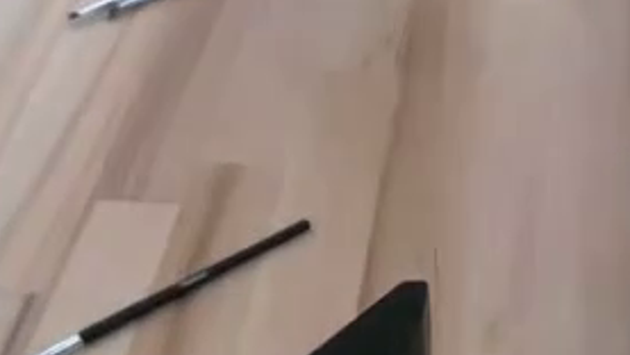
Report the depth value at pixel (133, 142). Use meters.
0.404 m or so.
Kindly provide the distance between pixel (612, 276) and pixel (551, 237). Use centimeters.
Somewhere around 3.3 cm.
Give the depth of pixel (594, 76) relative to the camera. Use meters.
Pixel (594, 76) sits about 0.382 m away.
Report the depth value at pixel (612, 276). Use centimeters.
About 31.1 cm.
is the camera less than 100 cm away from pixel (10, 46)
Yep
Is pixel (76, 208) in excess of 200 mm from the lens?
Yep
